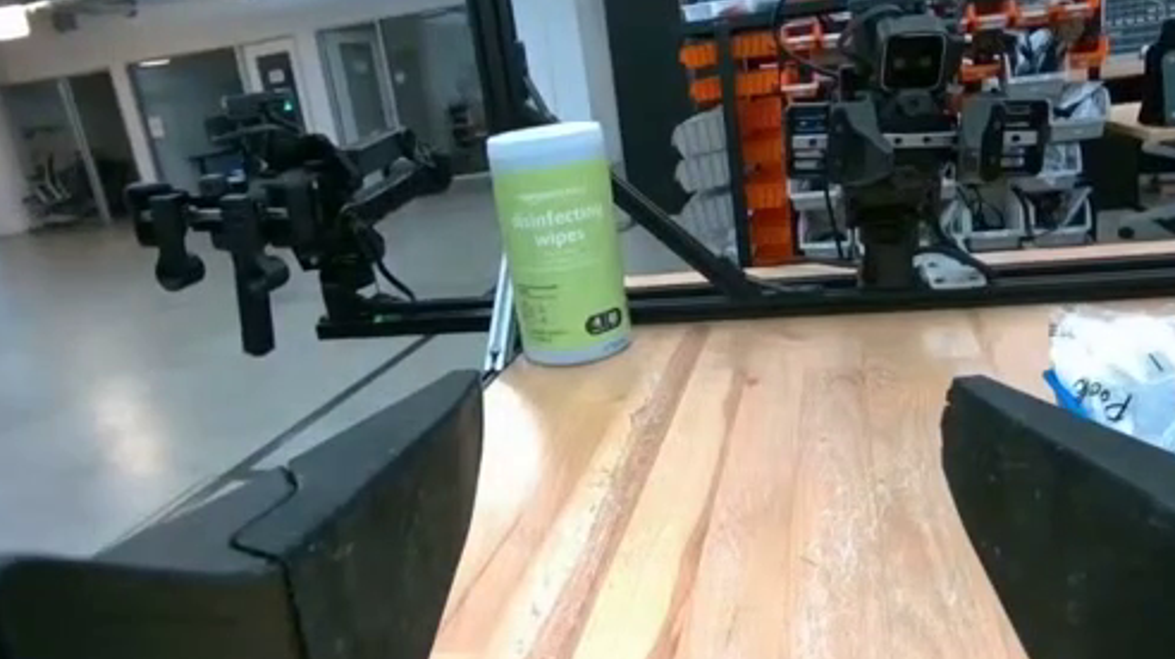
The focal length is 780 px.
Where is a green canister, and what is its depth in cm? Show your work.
Location: (550, 177)
Opposite edges: (542, 128), (581, 361)
Apparent size = √((581 - 542)² + (361 - 128)²) = 236 px
Actual size ≈ 21.1 cm
Distance from the camera = focal length × actual size / apparent size = 780 × 21.1 / 236 = 69.7 cm
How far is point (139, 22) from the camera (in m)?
5.419
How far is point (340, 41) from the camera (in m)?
5.552
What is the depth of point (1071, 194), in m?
2.119
